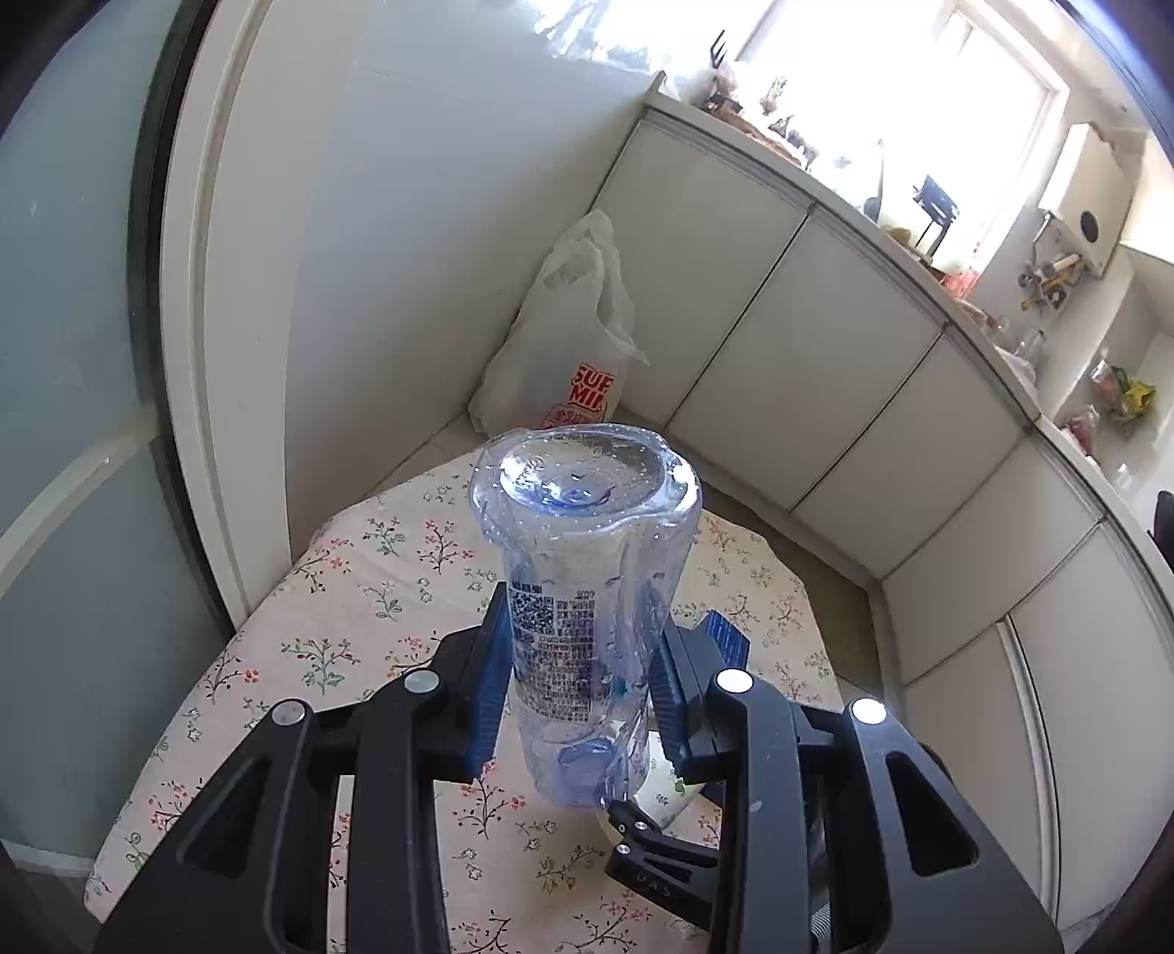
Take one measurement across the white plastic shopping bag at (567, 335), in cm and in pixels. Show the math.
Actual size ≈ 23.3 cm
Opposite edges: (520, 310), (626, 367)
Size in pixels = √((626 - 520)² + (367 - 310)²) = 120 px
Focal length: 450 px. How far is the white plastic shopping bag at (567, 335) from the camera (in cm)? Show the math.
Distance = focal length · actual size / size in pixels = 450 · 23.3 / 120 = 87.4 cm
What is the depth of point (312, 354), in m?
0.379
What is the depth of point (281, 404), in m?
0.215
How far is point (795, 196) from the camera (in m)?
0.701
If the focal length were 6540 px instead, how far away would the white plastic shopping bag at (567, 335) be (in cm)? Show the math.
Distance = focal length · actual size / size in pixels = 6540 · 23.3 / 120 = 1269.8 cm
